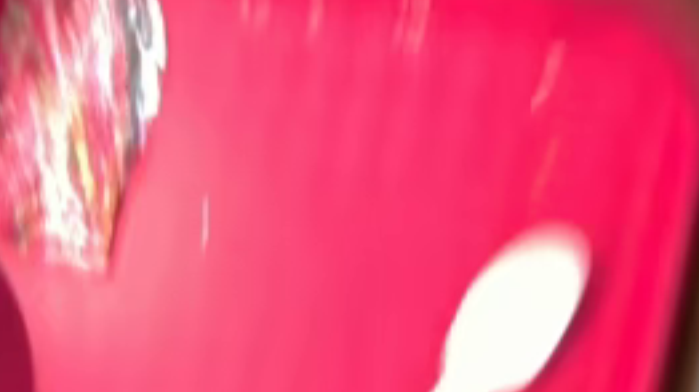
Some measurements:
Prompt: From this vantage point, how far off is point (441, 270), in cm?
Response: 31.2 cm

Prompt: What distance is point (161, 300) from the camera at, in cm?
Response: 32.2 cm

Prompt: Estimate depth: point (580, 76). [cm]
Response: 32.1 cm

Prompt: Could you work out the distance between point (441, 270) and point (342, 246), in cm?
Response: 3.7 cm

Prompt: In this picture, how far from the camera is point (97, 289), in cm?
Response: 32.6 cm

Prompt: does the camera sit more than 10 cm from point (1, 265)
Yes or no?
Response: yes

